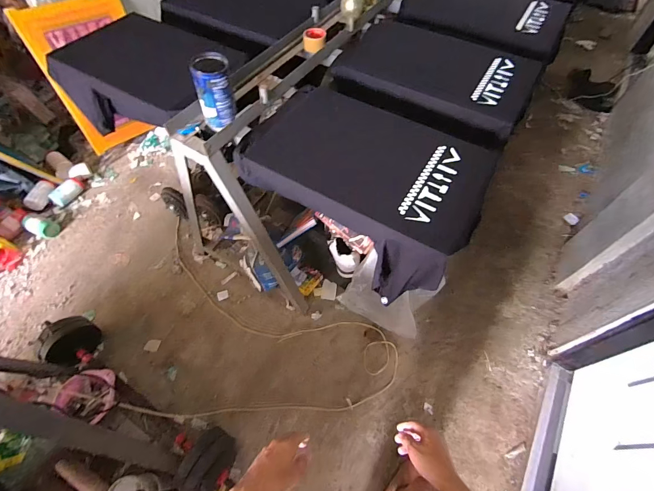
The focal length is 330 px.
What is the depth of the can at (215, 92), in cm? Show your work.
Edges: (204, 52), (225, 127)
Physical span ≈ 22.4 cm
Span in pixels = √((225 − 204)² + (127 − 52)²) = 78 px
Depth = focal length × physical span / span in pixels = 330 × 22.4 / 78 = 94.8 cm
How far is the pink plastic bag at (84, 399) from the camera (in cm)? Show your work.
Edges: (52, 404), (115, 404)
Physical span ≈ 25.3 cm
Span in pixels = 115 − 52 = 63 px
Depth = focal length × physical span / span in pixels = 330 × 25.3 / 63 = 132.5 cm
